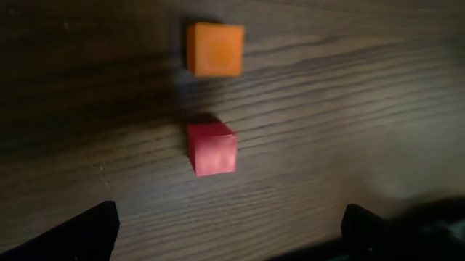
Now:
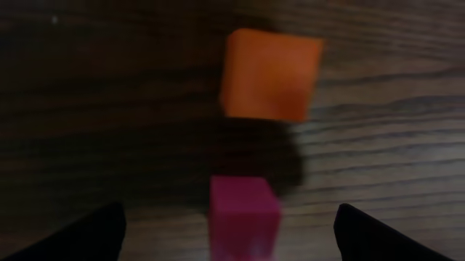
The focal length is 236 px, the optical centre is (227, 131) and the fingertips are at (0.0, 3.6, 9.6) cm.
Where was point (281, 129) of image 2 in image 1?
[228, 88]
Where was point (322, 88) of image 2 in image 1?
[251, 57]
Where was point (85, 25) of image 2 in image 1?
[88, 27]
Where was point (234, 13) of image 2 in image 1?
[189, 12]
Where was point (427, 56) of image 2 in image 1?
[311, 31]
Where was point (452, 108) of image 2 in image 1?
[331, 63]
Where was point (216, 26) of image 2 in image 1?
[178, 22]
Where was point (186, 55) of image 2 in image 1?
[160, 43]
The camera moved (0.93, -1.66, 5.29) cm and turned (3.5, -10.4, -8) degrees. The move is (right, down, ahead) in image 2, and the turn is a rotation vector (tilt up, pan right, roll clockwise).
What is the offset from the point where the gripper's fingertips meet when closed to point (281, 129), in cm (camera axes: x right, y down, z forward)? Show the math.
Match in image 1: (228, 88)
Lens distortion: small
With the camera's turn undone = (228, 88) rotated by (-3.5, 10.4, 8) degrees = (276, 106)
Parallax in y = 106 - 129 = -23 px
Pixels from centre = 106 - 131 = -25 px
Depth = (focal length · move down - pixels from centre · move ahead) / parallax = (236 · (-1.66) - (-25) · 5.29) / (-23) = (-391.76 - (-132.25)) / (-23) = -259.51 / (-23) = 11.3 cm
Right of the camera = (x - centre x) · depth / focal length = (281 - 227) · 11.3 / 236 = 2.6 cm
Down from the camera = (y - centre y) · depth / focal length = (129 - 131) · 11.3 / 236 = -0.1 cm
Offset = (right, down, depth) - fingertips = (2.6, -0.1, 11.3) - (0.0, 3.6, 9.6) = (2.6, -3.7, 1.7) cm
If I closed now, would that point be between the fingertips? no
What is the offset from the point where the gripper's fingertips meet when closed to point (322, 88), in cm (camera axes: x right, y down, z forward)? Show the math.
Match in image 1: (251, 57)
Lens distortion: small
With the camera's turn undone = (251, 57) rotated by (-3.5, 10.4, 8) degrees = (304, 77)
Parallax in x = 304 - 322 = -18 px
Pixels from centre = 304 - 227 = 77 px
Depth = (focal length · move right - pixels from centre · move ahead) / parallax = (236 · 0.93 - 77 · 5.29) / (-18) = (219.48 - 407.33) / (-18) = -187.85 / (-18) = 10.4 cm
Right of the camera = (x - centre x) · depth / focal length = (322 - 227) · 10.4 / 236 = 4.2 cm
Down from the camera = (y - centre y) · depth / focal length = (88 - 131) · 10.4 / 236 = -1.9 cm
Offset = (right, down, depth) - fingertips = (4.2, -1.9, 10.4) - (0.0, 3.6, 9.6) = (4.2, -5.5, 0.8) cm
If I closed now, would that point be between the fingertips? no
